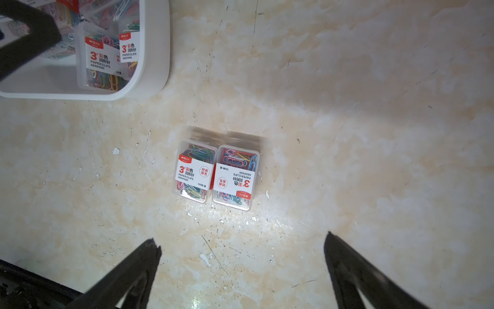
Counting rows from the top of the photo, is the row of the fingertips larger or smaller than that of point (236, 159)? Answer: larger
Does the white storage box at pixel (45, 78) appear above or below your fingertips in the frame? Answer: above
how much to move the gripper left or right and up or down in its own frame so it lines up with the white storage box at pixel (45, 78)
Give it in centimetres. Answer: 31.0cm left, 5.9cm up
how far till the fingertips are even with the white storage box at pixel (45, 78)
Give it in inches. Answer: 8.8in
